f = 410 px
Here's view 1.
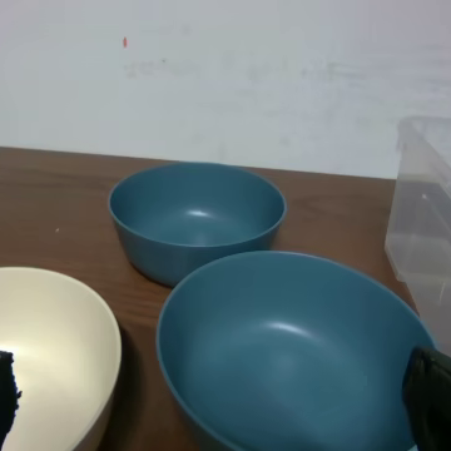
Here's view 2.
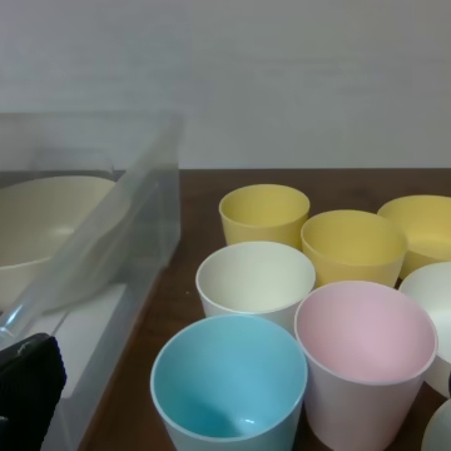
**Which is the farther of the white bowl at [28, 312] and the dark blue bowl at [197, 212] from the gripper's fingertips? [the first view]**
the dark blue bowl

